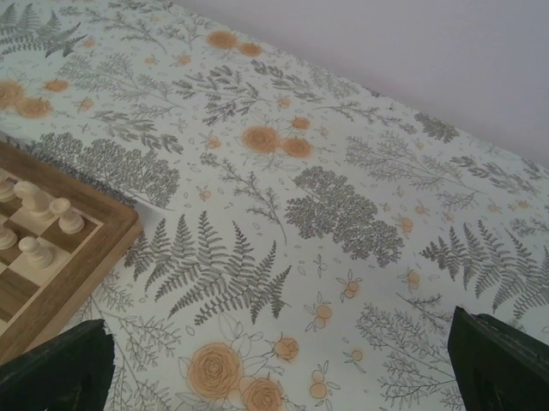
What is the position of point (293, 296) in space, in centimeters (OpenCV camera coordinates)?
(1.7, 7.8, 31.3)

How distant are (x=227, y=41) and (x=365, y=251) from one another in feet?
1.10

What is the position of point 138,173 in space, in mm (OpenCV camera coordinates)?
(-132, -31, 360)

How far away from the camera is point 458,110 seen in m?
0.45

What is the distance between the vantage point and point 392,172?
1.326 feet

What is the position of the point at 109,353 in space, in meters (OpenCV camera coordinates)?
(-0.043, 0.039, 0.096)

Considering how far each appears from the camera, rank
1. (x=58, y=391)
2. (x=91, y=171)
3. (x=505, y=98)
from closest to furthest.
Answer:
(x=58, y=391) → (x=91, y=171) → (x=505, y=98)

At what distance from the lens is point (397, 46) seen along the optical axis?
429mm

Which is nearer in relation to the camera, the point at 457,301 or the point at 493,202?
the point at 457,301

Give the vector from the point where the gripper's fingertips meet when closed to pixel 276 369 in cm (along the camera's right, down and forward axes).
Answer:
(-0.2, 9.1, 18.5)

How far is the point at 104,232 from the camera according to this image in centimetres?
29.6

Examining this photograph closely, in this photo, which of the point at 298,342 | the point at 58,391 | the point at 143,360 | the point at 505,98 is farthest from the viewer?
the point at 505,98

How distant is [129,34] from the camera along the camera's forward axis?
1.550ft

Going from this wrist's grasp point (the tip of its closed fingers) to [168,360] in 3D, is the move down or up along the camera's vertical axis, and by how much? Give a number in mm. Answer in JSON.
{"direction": "down", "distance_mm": 81}

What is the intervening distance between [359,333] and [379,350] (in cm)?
2.0

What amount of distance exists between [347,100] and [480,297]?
269 millimetres

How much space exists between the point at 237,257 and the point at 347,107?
0.797ft

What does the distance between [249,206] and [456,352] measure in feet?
0.89

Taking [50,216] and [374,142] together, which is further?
[374,142]

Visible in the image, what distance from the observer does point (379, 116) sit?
451 mm

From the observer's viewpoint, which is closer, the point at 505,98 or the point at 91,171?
the point at 91,171

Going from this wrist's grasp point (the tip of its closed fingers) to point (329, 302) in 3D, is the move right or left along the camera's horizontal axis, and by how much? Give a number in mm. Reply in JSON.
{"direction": "right", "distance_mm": 44}

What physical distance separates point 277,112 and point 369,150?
115 millimetres

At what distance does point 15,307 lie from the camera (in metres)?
0.26

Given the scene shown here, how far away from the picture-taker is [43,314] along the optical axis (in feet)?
0.84

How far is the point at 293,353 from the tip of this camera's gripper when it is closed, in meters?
0.21

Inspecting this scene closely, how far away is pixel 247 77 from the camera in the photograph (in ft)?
1.50
